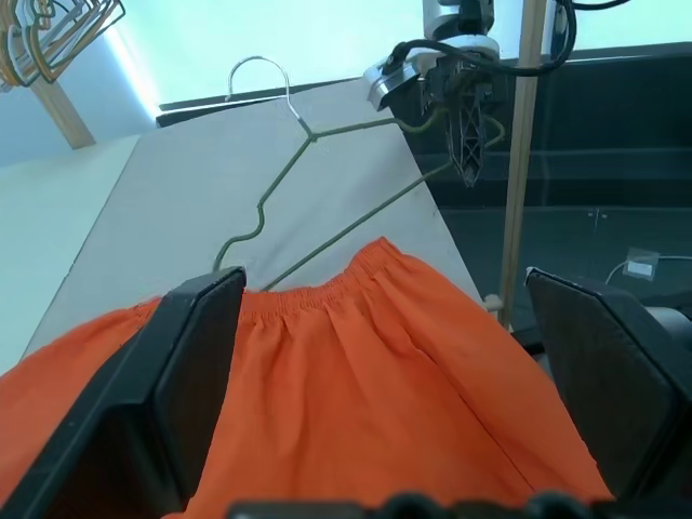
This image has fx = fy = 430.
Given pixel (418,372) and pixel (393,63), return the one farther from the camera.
It's pixel (393,63).

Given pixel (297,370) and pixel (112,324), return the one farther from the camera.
It's pixel (112,324).

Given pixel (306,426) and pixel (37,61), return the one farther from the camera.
It's pixel (37,61).

